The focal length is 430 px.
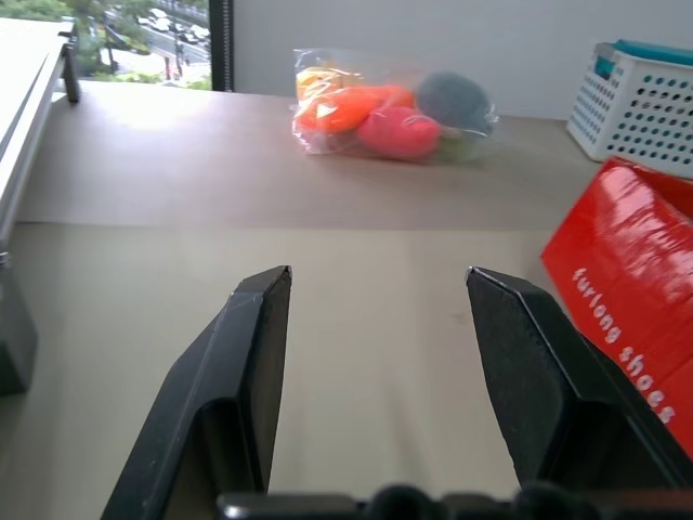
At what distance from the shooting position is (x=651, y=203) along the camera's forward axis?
8.55 inches

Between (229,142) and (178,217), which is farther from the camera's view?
(229,142)

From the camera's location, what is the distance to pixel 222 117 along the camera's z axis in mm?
457

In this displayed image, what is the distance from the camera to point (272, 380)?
76 millimetres

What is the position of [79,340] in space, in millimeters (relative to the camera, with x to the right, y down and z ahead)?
(-123, 36, 191)

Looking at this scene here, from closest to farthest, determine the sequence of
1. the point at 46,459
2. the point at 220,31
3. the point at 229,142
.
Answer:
the point at 46,459
the point at 229,142
the point at 220,31

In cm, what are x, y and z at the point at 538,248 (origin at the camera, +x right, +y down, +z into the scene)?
(14.0, -1.0, 31.3)

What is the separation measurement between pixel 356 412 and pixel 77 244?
0.625ft

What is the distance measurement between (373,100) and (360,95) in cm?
1.3

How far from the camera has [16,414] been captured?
0.523ft

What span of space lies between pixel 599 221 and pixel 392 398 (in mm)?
165

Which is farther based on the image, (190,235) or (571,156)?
(571,156)

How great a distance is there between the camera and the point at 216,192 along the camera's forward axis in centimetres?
32.5

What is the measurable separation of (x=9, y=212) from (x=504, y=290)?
25.0 centimetres

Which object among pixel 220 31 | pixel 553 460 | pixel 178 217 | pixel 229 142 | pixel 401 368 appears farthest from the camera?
pixel 220 31

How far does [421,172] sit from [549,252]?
152mm

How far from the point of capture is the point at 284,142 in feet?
1.374

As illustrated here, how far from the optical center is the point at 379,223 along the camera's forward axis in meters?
0.319

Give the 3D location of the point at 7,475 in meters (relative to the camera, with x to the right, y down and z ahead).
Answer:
(-0.116, 0.073, 0.142)

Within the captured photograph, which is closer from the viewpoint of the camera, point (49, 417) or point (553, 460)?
point (553, 460)

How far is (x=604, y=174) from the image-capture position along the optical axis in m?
0.256

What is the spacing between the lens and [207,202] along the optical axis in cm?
31.1
